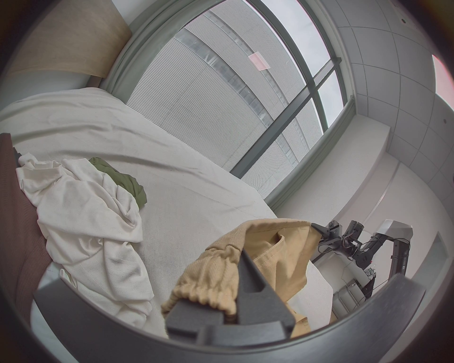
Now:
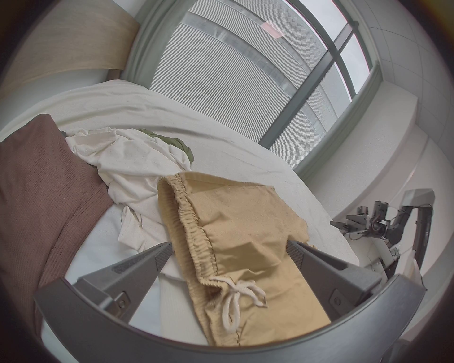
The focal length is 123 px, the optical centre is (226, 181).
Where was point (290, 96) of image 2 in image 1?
[267, 126]
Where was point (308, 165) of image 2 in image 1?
[280, 194]
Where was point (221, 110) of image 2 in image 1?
[196, 135]
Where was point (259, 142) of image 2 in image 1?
[231, 170]
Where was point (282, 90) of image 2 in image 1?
[260, 119]
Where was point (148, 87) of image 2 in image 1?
[125, 101]
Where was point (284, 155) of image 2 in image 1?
[255, 183]
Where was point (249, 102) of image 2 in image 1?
[225, 130]
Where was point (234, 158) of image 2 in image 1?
[197, 195]
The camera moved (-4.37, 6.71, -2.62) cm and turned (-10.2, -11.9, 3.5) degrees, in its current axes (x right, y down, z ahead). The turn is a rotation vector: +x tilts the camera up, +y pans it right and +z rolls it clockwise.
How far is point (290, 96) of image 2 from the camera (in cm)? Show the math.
In image 1: (267, 126)
Lens distortion: too large to triangulate
Estimated depth ≈ 113.9 cm
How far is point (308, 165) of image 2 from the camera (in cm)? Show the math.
In image 1: (280, 194)
Lens distortion: too large to triangulate
Estimated depth ≈ 164.4 cm
